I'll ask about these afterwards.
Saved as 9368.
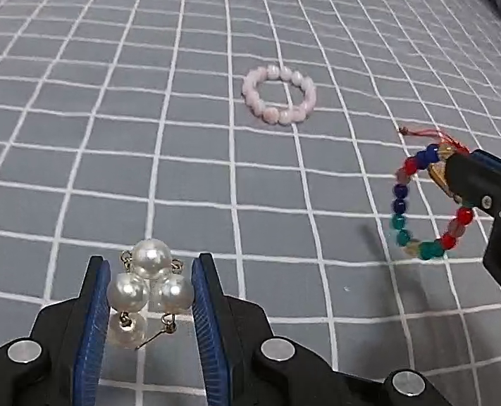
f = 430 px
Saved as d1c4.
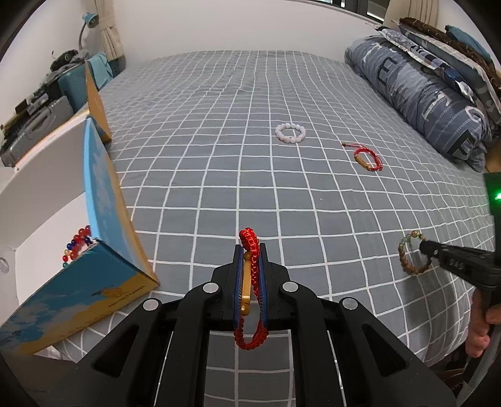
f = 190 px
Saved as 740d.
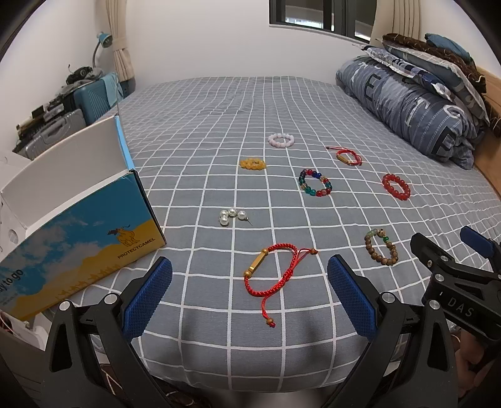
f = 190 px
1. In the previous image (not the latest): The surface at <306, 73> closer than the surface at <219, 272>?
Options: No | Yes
No
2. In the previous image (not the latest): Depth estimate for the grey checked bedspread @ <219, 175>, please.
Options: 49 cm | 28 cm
28 cm
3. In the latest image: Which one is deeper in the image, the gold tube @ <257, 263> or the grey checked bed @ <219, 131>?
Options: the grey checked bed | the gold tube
the grey checked bed
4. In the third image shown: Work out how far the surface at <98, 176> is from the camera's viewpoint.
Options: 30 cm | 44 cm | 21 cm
30 cm
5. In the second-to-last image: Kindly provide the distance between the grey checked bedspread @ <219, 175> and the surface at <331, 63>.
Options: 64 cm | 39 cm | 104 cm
104 cm
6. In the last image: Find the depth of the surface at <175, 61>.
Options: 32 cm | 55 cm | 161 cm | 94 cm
94 cm
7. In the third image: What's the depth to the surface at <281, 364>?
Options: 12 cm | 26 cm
12 cm
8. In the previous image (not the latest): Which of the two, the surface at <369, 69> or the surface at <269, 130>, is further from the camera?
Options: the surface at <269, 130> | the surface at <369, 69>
the surface at <369, 69>
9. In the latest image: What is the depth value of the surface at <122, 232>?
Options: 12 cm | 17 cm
17 cm
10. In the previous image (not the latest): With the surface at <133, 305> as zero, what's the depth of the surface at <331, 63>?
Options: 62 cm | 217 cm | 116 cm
62 cm
